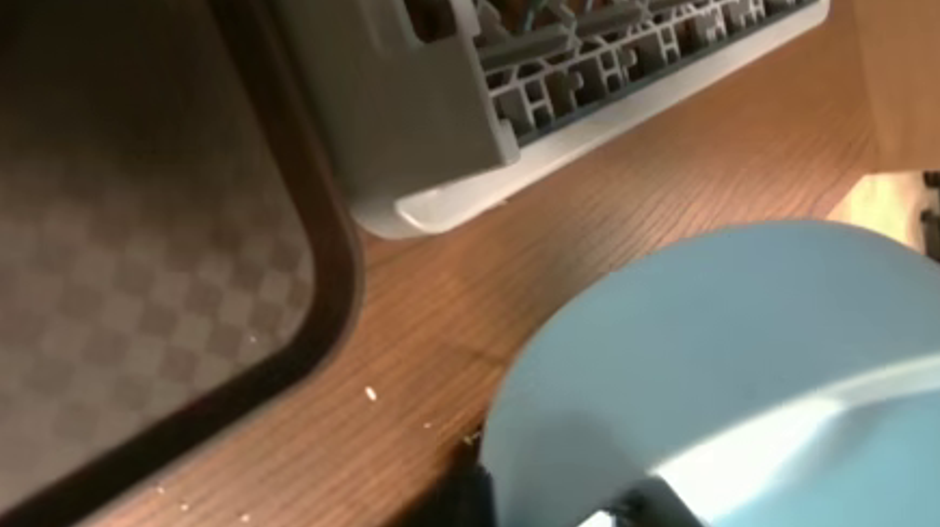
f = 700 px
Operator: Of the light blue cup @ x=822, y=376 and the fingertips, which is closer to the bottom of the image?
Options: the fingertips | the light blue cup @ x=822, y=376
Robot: the fingertips
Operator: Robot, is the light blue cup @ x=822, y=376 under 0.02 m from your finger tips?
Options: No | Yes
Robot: No
